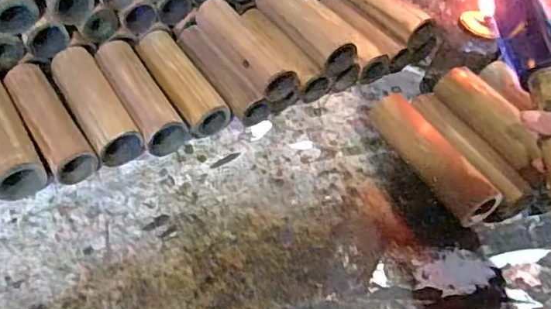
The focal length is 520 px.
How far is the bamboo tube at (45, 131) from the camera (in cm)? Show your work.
Edge pixels: (15, 66), (84, 180)
Real span ~ 15.7 cm
Span in pixels = sqrt((84 - 15)**2 + (180 - 66)**2) = 133 px
Distance from the camera = focal length * real span / span in pixels = 520 * 15.7 / 133 = 61.4 cm
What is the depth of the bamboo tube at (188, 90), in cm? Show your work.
Edge pixels: (150, 32), (218, 132)
Real span ~ 16.5 cm
Span in pixels = sqrt((218 - 150)**2 + (132 - 32)**2) = 121 px
Distance from the camera = focal length * real span / span in pixels = 520 * 16.5 / 121 = 70.9 cm
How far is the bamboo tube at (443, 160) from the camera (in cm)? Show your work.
Edge pixels: (379, 100), (488, 216)
Real span ~ 19.8 cm
Span in pixels = sqrt((488 - 379)**2 + (216 - 100)**2) = 159 px
Distance from the camera = focal length * real span / span in pixels = 520 * 19.8 / 159 = 64.8 cm
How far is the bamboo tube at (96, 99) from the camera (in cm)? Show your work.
Edge pixels: (62, 51), (129, 161)
Real span ~ 16.3 cm
Span in pixels = sqrt((129 - 62)**2 + (161 - 51)**2) = 129 px
Distance from the camera = focal length * real span / span in pixels = 520 * 16.3 / 129 = 65.7 cm
